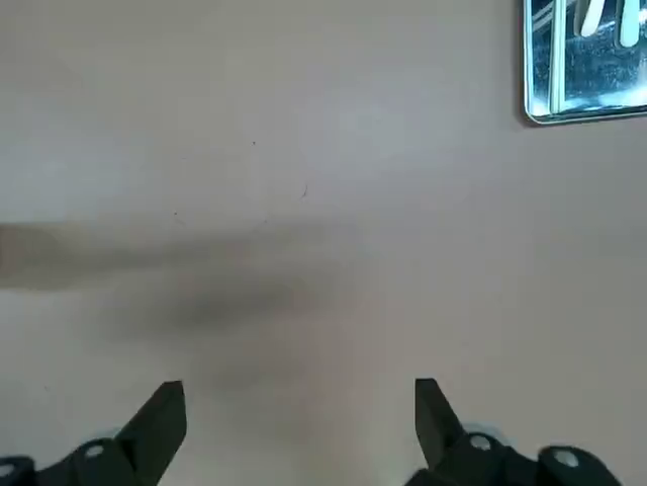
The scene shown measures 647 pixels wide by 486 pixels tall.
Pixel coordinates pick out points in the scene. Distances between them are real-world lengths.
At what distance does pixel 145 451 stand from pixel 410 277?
50.1cm

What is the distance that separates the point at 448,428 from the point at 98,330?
0.633 m

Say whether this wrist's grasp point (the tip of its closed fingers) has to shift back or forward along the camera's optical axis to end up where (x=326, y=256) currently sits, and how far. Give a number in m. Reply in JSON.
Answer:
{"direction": "forward", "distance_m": 0.421}

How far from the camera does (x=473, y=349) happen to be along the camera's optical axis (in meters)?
0.595

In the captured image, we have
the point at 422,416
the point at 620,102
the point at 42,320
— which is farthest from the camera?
the point at 42,320

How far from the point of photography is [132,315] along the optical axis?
597 millimetres

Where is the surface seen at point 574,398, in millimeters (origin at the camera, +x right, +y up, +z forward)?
(389, -239, 605)

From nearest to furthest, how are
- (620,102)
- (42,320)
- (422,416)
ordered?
(422,416) → (620,102) → (42,320)

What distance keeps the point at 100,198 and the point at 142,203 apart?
62 mm

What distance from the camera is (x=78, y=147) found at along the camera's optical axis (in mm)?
557

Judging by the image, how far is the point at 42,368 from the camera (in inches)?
24.22

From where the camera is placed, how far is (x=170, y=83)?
540 millimetres

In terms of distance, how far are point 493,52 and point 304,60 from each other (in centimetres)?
25.6

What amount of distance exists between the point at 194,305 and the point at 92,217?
19.8 centimetres

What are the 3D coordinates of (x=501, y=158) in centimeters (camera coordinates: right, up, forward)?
(24.9, 12.1, 54.7)

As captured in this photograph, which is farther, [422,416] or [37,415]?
[37,415]

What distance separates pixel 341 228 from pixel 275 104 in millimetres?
195

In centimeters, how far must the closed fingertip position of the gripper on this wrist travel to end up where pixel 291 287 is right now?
43.1

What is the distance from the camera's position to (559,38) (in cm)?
51.5

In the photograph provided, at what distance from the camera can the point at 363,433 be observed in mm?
622

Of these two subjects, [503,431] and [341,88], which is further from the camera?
[503,431]

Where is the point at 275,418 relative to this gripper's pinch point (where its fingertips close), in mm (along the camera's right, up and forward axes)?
(-70, -222, 465)

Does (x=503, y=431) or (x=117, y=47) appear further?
(x=503, y=431)

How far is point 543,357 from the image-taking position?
1.952 feet

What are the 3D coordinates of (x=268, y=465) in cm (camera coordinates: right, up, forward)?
(-9.2, -35.9, 63.5)

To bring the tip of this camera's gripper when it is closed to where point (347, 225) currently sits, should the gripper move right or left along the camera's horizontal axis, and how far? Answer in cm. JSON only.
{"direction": "right", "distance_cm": 4.1}

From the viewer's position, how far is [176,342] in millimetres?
603
